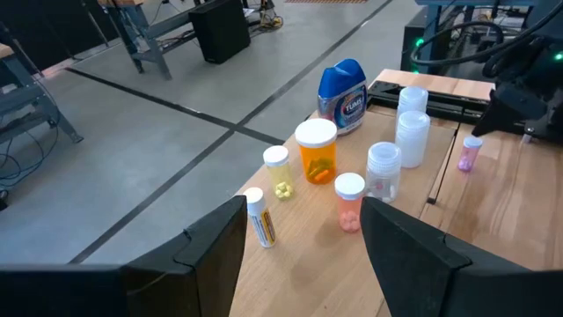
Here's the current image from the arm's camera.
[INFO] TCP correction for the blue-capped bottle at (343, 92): right: 0.064m; up: 0.013m
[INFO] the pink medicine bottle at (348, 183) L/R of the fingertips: right
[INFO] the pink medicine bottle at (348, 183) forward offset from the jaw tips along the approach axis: 0.136m
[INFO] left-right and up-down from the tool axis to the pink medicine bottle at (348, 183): right: 0.048m; down: 0.051m
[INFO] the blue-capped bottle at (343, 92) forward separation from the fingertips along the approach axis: 0.269m
